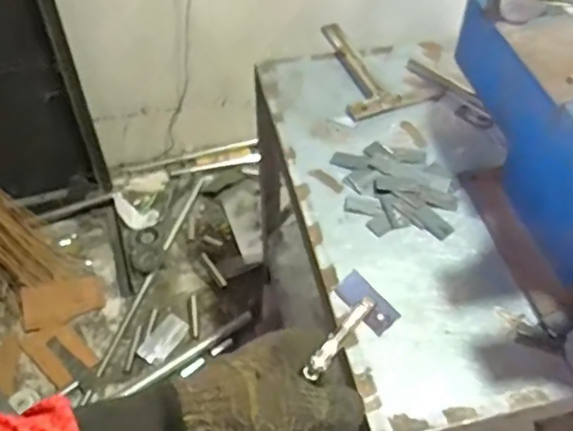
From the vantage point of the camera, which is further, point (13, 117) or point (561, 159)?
point (13, 117)

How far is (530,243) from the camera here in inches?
27.33

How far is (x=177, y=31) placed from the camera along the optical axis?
127.8 centimetres

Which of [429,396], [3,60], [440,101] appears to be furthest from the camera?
[3,60]

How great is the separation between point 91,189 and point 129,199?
0.084 m

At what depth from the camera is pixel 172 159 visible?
1479 millimetres

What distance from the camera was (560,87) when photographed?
585mm

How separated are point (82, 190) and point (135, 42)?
340 mm

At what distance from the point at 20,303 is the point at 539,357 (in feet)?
3.176

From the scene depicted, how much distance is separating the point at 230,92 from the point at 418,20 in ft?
1.496

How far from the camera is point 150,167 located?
146.9cm

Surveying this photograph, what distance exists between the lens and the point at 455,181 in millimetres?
744

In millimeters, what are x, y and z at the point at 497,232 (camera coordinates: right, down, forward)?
(249, 20, 702)

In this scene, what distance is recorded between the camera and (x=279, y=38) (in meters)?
1.339

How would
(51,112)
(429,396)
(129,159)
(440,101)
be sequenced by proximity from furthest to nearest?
(129,159)
(51,112)
(440,101)
(429,396)

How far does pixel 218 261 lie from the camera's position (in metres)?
1.308

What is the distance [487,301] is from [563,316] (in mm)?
76

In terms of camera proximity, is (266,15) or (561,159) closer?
(561,159)

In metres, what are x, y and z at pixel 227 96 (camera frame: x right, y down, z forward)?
(-0.137, -0.277, 1.418)

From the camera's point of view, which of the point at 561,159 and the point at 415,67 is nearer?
the point at 561,159

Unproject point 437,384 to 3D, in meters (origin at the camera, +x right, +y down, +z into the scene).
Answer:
(0.146, 0.163, 0.573)

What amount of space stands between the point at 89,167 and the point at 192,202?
0.233 meters

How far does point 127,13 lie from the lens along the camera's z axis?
3.988 feet
